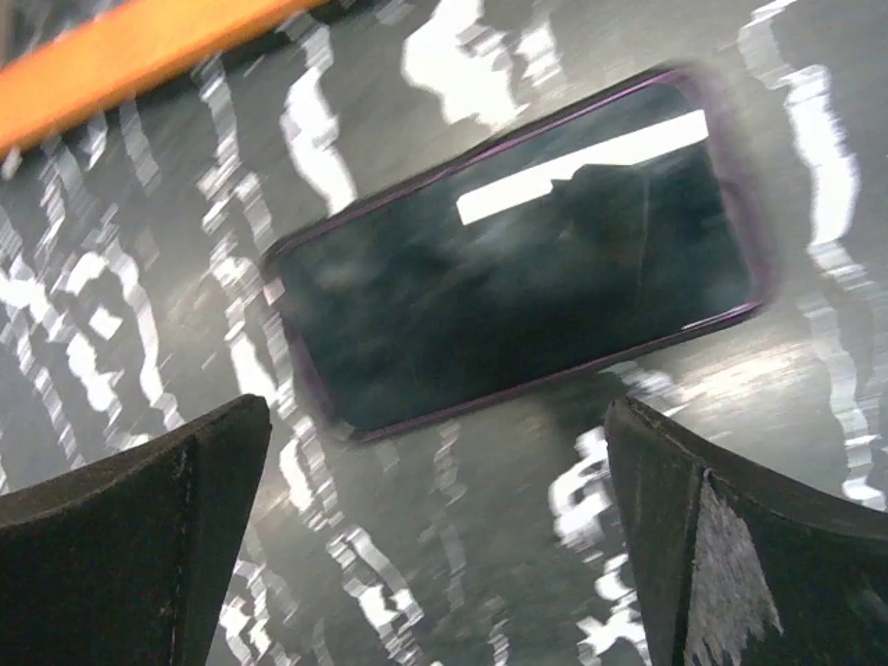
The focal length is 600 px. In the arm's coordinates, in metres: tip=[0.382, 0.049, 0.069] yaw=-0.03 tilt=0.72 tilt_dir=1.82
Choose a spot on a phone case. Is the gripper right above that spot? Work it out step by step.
Phone case: at (683, 77)
Spot straight below the gripper: (476, 363)
Offset right in the picture ≈ 0.060 m
Offset up in the picture ≈ 0.087 m
Picture right, in the arm's axes = (cos(yaw), sin(yaw)) = (cos(-0.03), sin(-0.03)) = (1.000, -0.030)
Picture up, in the arm's axes = (-sin(yaw), cos(yaw)) = (0.030, 1.000)
Move = offset right · picture right + offset up · picture up = 0.060 · (1.000, -0.030) + 0.087 · (0.030, 1.000) = (0.063, 0.085) m
New position = tip + move = (0.382, 0.049) + (0.063, 0.085) = (0.445, 0.134) m
Length of the move = √(0.063² + 0.085²) = 0.106 m
Lined up (within 0.02 m)? 0.106 ≥ 0.02, so no
